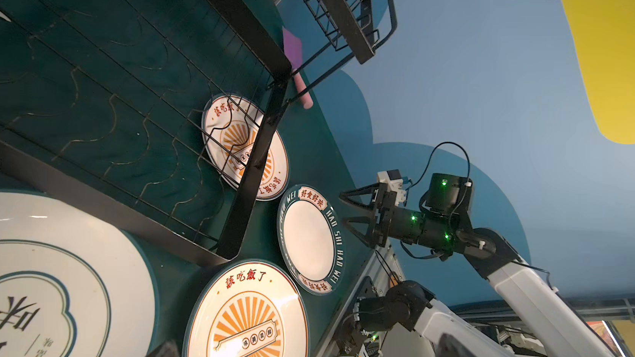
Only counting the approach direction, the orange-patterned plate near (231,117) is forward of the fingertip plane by 36.9 cm.
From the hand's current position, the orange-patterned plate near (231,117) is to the left.
